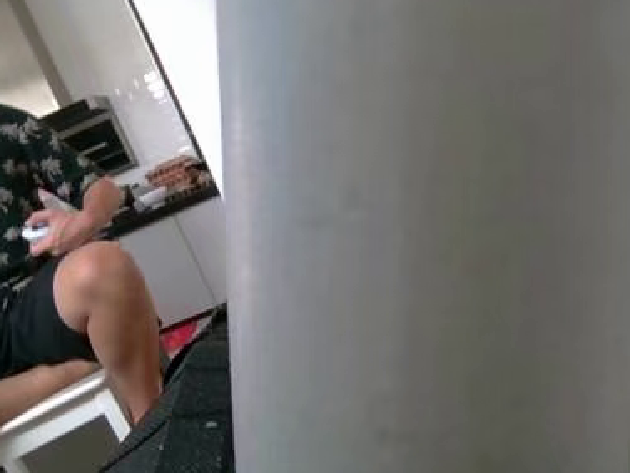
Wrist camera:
Distance from camera to point (627, 17): does it exceed 0.13 meters? Return a boolean.
False
How far away from the viewer does point (4, 174) sit, in metres? Number only.
1.42
i need the depth for point (528, 376)
I need it in metres. Number only.
0.05
Please determine how far apart point (627, 17) and point (388, 47) are. I need it in metres. Number only.
0.02
